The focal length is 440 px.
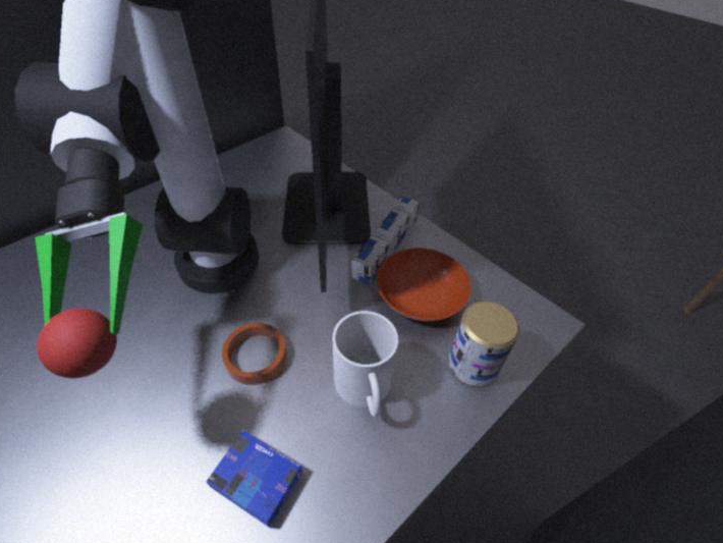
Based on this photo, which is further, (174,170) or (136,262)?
(136,262)

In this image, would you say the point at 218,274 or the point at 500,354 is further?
the point at 218,274

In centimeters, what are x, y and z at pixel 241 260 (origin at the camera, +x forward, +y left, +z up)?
(74.2, 20.5, 2.0)

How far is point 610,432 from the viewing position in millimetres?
1342

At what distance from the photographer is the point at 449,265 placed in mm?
763

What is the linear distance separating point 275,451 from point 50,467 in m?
0.290

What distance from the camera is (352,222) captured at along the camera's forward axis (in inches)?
33.45

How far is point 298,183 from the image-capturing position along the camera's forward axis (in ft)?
3.037

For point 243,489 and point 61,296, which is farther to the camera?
point 243,489

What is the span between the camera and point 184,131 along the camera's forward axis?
0.545m

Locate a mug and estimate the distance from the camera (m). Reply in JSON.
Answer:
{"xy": [364, 347], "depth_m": 0.647}

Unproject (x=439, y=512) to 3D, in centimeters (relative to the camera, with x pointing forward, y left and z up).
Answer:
(117.9, -20.6, -64.0)

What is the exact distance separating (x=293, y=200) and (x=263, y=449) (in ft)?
1.658

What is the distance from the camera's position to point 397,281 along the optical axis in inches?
29.90

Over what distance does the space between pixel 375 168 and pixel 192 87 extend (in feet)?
5.622

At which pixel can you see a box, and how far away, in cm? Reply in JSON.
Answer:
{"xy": [384, 240], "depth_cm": 76.6}

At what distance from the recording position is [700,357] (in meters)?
1.526

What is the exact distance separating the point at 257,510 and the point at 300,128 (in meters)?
2.215

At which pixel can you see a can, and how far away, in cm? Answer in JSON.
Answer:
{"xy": [483, 342], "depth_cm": 56.2}

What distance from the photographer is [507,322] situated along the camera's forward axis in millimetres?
582
